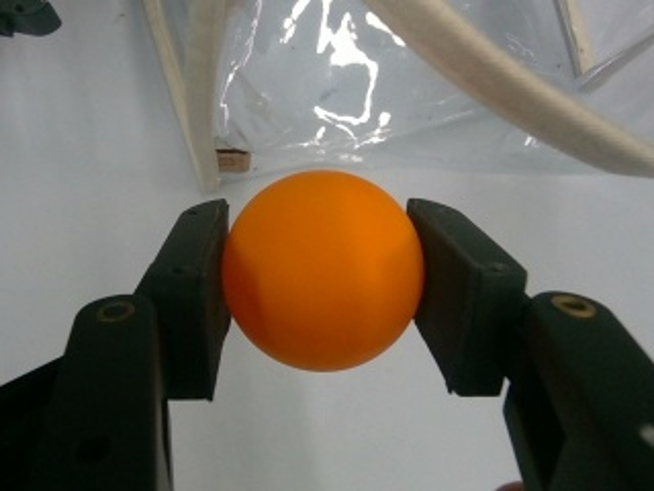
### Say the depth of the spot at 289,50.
0.279 m

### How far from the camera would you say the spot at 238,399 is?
0.274 m

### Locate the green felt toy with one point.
Not in the image

